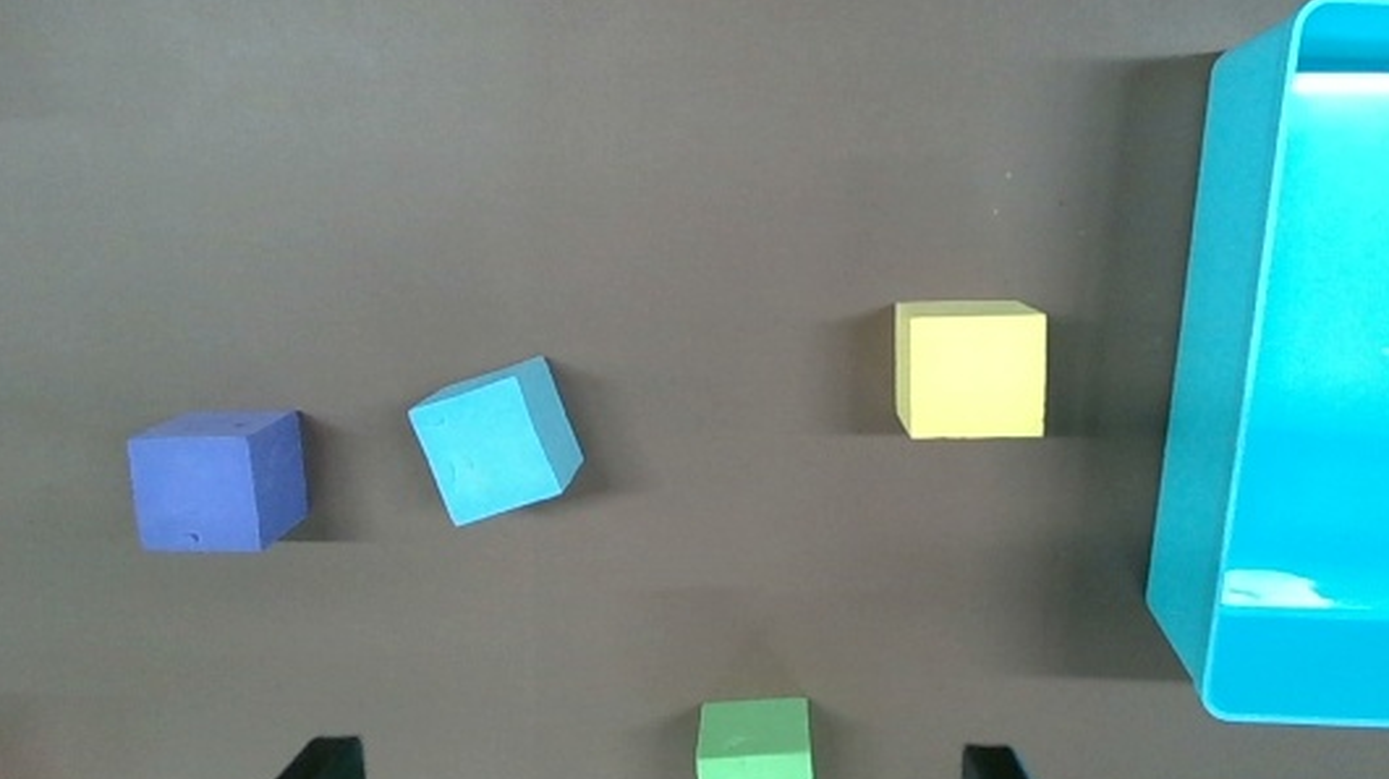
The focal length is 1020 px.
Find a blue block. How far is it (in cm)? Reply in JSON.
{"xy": [498, 435], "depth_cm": 49.4}
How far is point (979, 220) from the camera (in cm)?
52.4
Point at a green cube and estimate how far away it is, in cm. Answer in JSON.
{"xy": [752, 741], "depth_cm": 54.4}
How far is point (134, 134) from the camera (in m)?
0.531
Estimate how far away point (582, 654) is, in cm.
58.4
